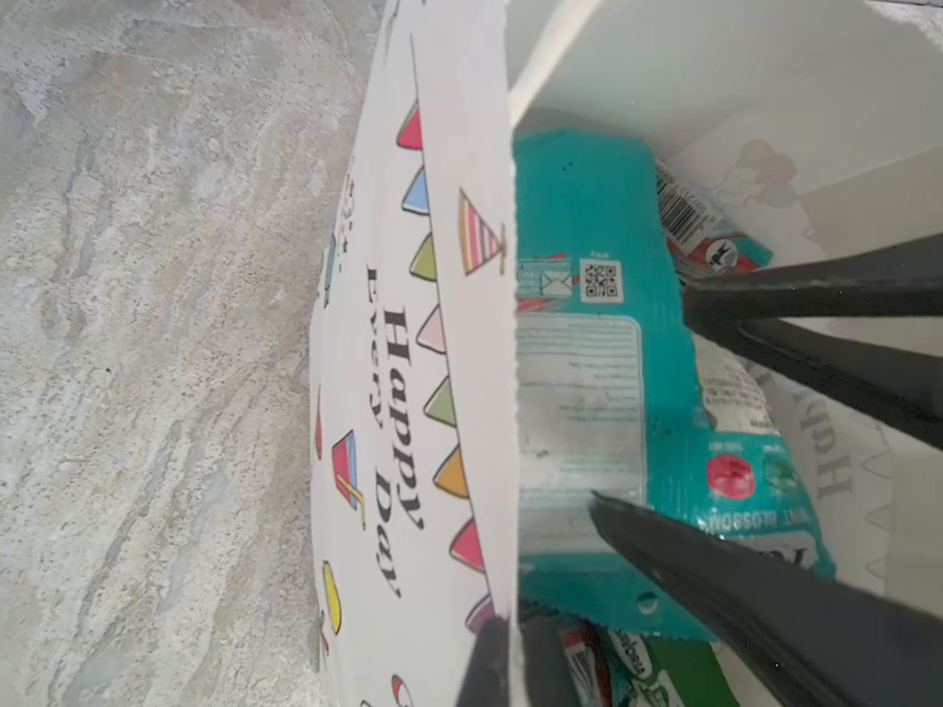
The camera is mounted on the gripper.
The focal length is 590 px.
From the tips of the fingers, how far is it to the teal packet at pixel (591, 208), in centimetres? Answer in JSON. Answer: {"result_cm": 12.0}
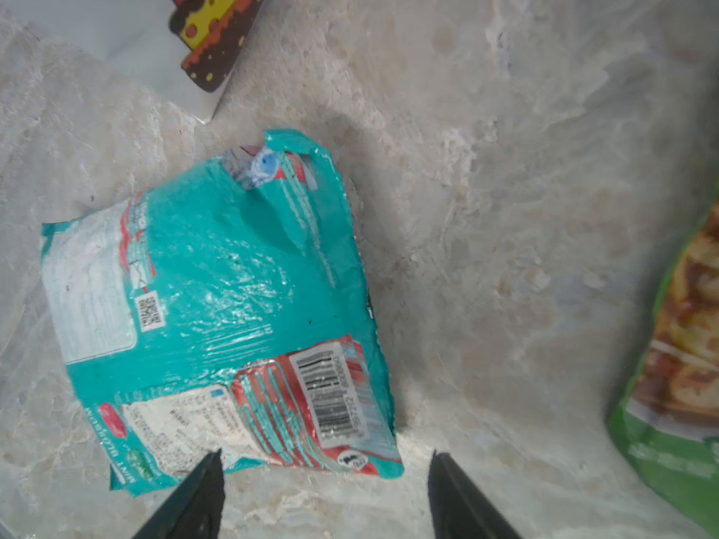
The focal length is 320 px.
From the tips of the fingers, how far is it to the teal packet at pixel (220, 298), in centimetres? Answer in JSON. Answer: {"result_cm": 5.9}
